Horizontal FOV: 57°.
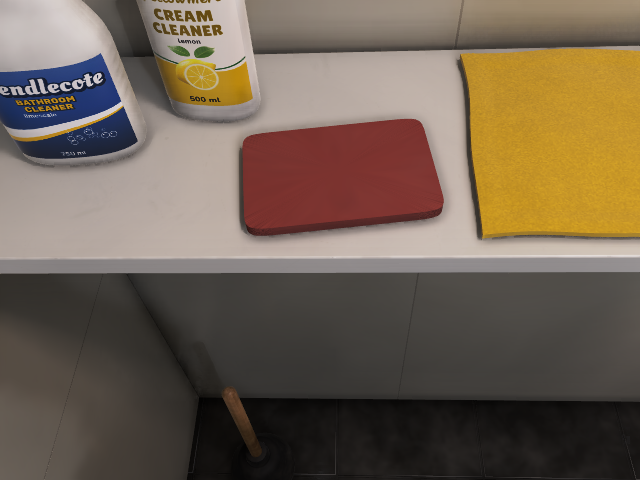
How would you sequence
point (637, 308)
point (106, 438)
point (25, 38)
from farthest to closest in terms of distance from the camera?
point (637, 308) → point (106, 438) → point (25, 38)

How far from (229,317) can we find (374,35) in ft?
1.993

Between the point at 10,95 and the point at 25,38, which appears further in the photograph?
the point at 10,95

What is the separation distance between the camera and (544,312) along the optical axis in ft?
3.200

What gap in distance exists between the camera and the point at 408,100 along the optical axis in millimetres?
520

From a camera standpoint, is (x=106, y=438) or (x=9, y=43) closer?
(x=9, y=43)

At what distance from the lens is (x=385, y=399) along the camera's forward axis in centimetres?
131.7

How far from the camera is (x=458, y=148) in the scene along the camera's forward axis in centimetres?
48.4

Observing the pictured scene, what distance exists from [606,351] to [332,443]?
58.3 cm

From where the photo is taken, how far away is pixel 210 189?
471 mm

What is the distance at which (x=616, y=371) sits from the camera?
1.160m

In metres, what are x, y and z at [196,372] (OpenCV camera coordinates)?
(-0.257, 0.276, 1.223)

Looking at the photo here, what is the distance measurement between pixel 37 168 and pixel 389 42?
13.22 inches

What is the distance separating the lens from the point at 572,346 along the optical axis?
3.528 feet

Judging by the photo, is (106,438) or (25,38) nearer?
(25,38)

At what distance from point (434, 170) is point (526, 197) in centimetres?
7.1

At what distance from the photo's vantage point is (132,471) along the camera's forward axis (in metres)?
0.933

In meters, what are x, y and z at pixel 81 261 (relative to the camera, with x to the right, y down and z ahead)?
(-0.179, 0.016, 0.440)

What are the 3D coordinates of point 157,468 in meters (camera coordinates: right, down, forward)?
(-0.291, 0.409, 1.052)

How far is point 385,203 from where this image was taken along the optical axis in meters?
0.439

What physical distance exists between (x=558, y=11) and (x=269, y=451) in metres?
0.955

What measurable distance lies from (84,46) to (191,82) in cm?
9.2

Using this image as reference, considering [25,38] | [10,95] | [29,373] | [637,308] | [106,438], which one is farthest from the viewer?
[637,308]
